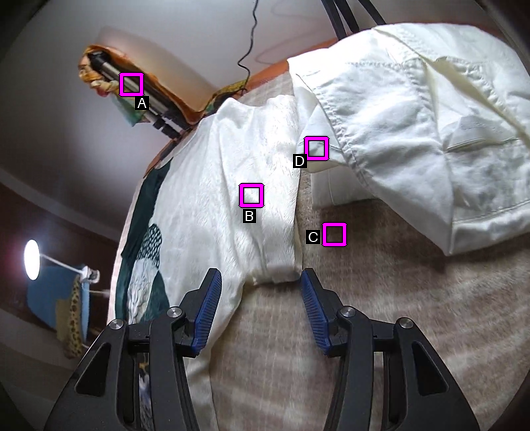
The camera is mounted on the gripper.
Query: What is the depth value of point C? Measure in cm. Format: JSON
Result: {"estimate_cm": 11.5}
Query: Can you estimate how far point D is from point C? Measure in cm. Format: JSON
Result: {"estimate_cm": 5.4}
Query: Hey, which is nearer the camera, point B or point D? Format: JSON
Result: {"estimate": "point D"}
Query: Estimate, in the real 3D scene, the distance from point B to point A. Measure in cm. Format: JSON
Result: {"estimate_cm": 38.4}
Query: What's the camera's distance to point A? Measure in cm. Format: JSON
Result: {"estimate_cm": 27.8}
